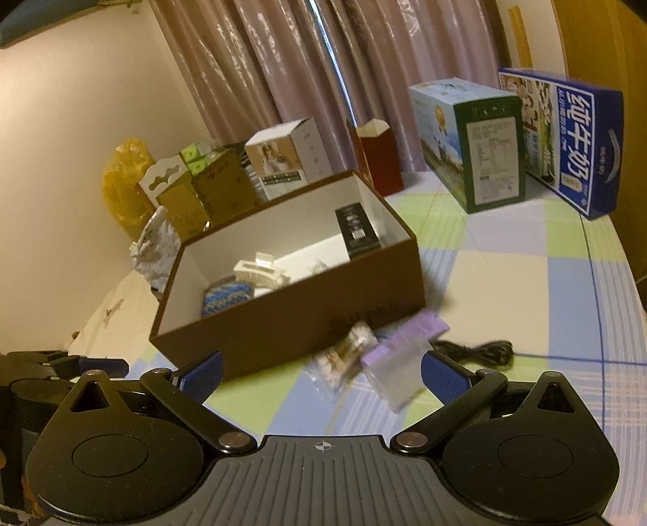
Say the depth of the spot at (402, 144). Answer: 139.6 centimetres
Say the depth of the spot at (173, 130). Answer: 164.2 centimetres
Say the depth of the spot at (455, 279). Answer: 39.6 centimetres
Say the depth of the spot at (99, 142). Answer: 123.0 centimetres
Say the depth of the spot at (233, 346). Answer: 35.3 centimetres
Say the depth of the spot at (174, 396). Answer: 7.3 centimetres
